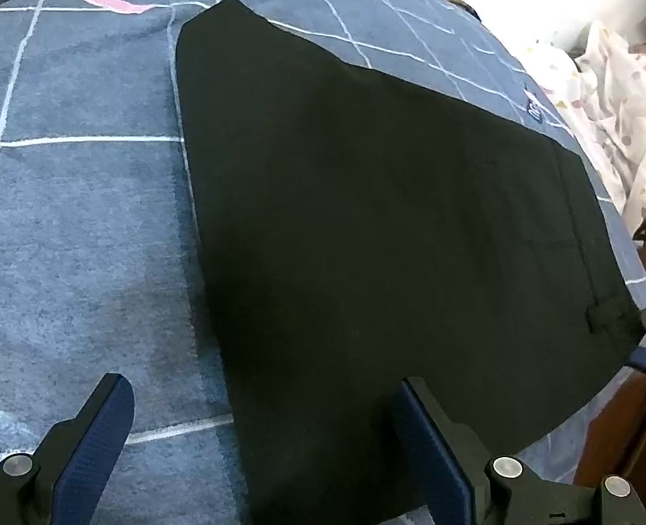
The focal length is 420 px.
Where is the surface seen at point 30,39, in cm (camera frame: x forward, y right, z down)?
(16.3, -15.3, -12.4)

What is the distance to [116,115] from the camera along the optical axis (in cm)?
16.8

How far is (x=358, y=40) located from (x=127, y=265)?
0.287 meters

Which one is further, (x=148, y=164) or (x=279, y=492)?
(x=148, y=164)

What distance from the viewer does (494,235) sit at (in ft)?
0.693

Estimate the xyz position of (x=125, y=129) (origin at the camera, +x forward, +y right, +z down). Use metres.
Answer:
(0.167, -0.087, -0.061)

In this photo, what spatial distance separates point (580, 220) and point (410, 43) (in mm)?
245

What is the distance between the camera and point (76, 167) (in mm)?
146

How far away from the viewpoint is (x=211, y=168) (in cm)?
16.0

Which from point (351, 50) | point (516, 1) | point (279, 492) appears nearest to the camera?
point (279, 492)

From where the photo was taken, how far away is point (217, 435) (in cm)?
12.7

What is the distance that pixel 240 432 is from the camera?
0.407ft

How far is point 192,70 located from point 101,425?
0.562 feet

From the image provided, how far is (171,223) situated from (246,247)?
0.035 m

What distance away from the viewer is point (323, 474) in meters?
0.118

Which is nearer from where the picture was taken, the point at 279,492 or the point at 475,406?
the point at 279,492

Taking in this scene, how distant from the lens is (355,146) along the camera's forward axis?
18.8 centimetres

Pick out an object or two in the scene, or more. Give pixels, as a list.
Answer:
- white patterned cloth (635, 112)
